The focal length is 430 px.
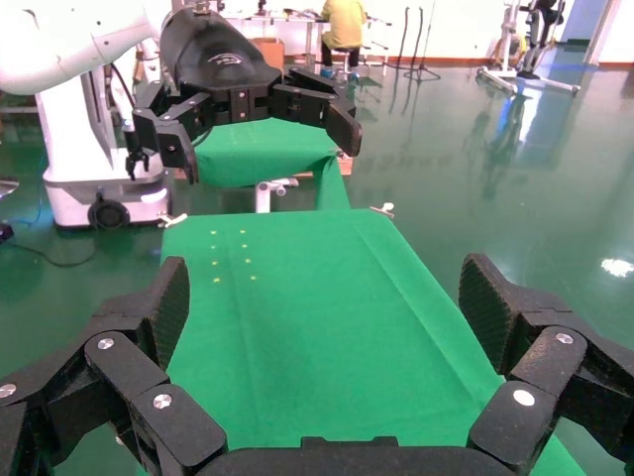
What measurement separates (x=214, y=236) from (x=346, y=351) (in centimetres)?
43.8

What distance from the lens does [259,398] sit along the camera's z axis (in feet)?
2.044

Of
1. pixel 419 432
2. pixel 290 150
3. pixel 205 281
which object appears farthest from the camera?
pixel 290 150

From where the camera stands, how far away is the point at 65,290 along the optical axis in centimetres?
152.4

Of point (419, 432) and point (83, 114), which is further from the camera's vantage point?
point (83, 114)

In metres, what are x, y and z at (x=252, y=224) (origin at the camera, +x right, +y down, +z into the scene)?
(-0.156, -0.032, 1.026)

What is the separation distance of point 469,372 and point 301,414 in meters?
0.271

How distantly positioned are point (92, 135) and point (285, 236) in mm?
1157

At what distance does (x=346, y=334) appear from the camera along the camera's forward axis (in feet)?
2.419

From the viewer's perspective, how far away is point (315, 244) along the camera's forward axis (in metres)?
0.963

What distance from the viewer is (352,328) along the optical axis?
2.460 ft

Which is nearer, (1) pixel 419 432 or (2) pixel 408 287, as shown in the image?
(1) pixel 419 432

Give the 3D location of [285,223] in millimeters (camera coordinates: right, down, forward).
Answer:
(-76, -34, 1036)

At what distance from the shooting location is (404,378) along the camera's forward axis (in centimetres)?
66.4

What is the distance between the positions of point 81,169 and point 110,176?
0.368 feet

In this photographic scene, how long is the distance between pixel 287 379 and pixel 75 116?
1493mm

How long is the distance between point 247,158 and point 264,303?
2.491 ft

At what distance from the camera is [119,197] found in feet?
6.017

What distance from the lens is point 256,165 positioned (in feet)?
4.766

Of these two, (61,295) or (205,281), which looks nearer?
(205,281)

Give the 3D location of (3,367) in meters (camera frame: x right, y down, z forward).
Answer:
(-0.938, 0.387, 1.235)

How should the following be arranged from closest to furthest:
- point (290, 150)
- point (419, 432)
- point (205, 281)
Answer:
point (419, 432)
point (205, 281)
point (290, 150)

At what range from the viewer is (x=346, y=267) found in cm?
90.0
